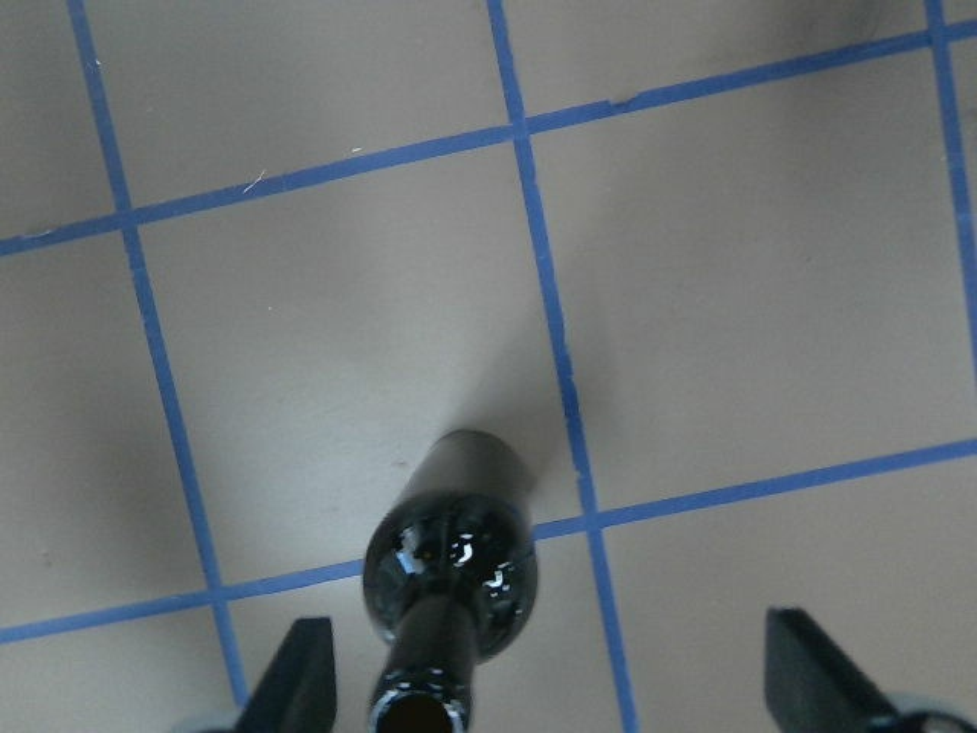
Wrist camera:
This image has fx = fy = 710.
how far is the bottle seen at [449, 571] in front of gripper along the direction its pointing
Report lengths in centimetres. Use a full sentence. Looking down the gripper's axis, the fingertips are behind the bottle seen at [449, 571] by 10.0 centimetres.
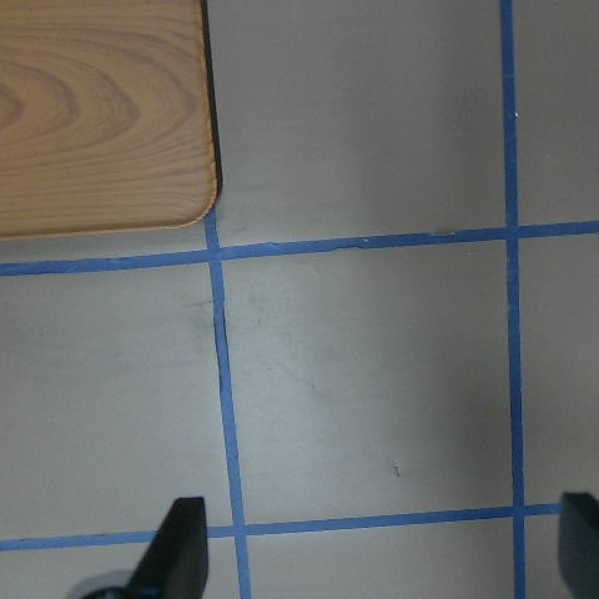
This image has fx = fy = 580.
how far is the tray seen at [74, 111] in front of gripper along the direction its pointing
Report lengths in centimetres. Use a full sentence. Looking down the gripper's axis, the fingertips are behind the tray seen at [74, 111] by 30.8 centimetres.
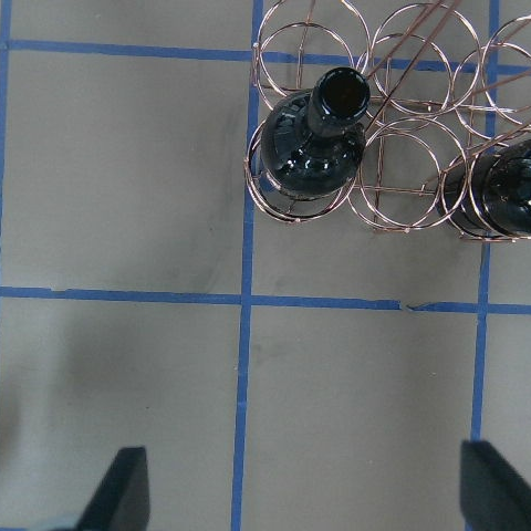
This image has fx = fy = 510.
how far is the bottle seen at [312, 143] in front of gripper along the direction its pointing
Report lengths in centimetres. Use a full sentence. Looking down the gripper's axis, the fingertips are behind the bottle seen at [312, 143] by 16.7 centimetres.
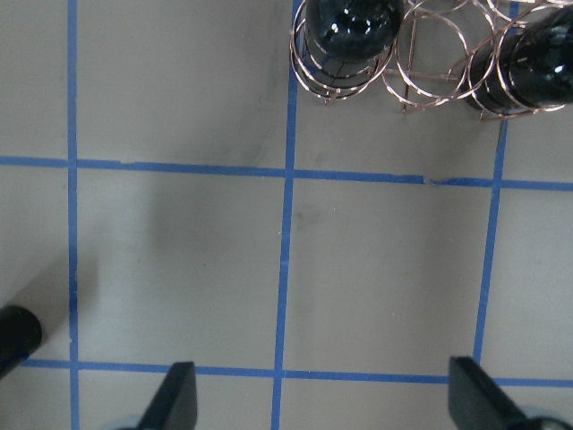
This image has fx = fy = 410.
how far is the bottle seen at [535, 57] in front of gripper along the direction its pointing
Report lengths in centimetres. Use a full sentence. Looking down the gripper's axis, the fingertips are behind the bottle seen at [535, 57] by 16.9 centimetres.
